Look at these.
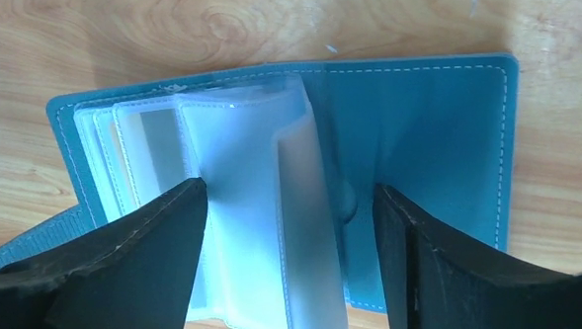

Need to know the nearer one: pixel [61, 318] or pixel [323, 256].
pixel [61, 318]
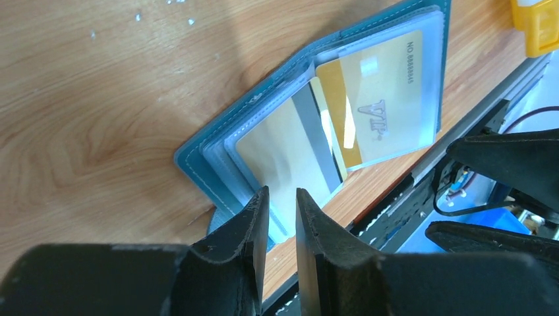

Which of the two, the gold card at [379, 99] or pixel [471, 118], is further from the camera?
pixel [471, 118]
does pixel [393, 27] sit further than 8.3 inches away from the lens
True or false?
false
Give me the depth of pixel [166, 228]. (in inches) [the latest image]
~5.3 inches
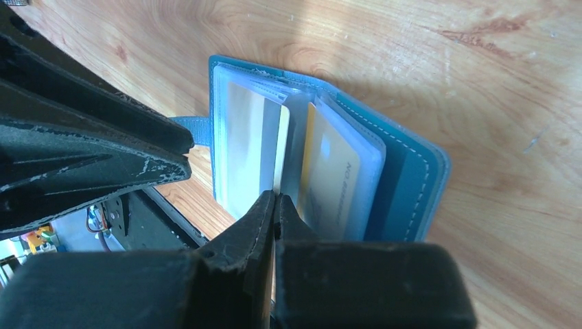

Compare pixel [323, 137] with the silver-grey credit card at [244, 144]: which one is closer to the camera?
pixel [323, 137]
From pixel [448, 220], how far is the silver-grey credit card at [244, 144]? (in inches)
~4.1 inches
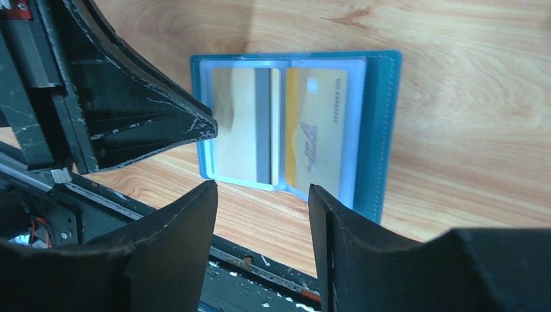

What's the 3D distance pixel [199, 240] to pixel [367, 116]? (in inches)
~4.7 inches
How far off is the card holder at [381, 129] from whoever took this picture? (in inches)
~6.8 inches
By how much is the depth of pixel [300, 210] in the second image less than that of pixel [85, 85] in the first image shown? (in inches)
2.8 inches
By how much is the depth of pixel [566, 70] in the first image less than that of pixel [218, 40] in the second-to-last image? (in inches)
2.1 inches
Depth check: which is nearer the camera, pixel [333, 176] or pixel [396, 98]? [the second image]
pixel [396, 98]
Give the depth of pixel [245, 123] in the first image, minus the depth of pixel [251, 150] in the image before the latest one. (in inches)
-1.1 inches
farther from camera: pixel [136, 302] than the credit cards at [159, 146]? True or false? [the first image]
false
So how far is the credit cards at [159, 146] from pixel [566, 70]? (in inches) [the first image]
~5.1 inches
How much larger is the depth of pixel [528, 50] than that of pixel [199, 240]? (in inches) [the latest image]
~1.5 inches
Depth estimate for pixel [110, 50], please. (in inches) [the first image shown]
~6.7 inches
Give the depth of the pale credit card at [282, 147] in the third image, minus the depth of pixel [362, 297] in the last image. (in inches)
2.8 inches
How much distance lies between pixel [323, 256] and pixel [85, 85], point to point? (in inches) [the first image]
~4.9 inches
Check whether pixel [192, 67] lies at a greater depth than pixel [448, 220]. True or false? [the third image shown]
true
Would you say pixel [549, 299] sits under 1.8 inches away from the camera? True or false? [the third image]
false
